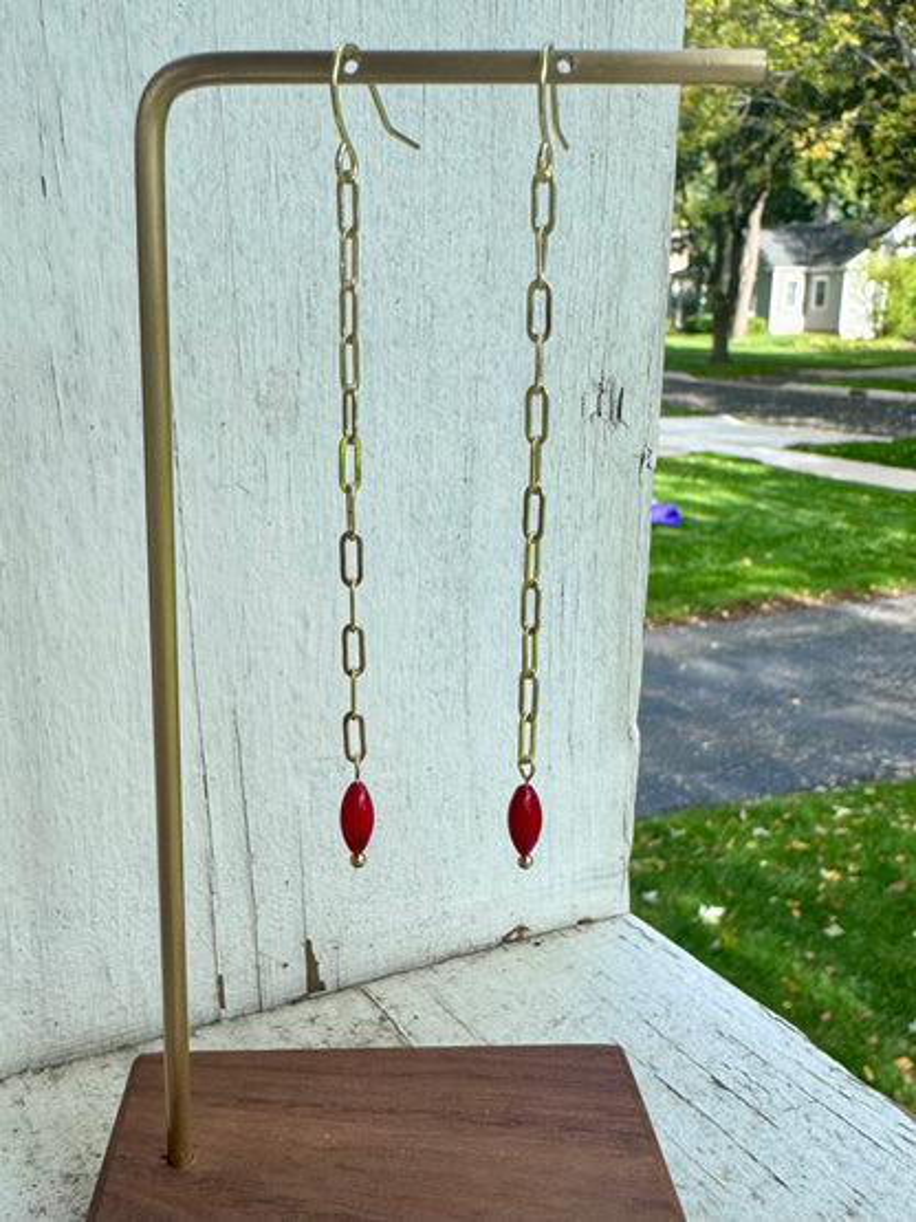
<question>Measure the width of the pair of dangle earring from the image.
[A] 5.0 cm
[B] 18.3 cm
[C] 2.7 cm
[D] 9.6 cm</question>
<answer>C</answer>
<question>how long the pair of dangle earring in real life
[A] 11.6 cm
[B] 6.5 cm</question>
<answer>A</answer>
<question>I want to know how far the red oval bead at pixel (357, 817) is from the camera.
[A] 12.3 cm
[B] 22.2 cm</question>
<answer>B</answer>
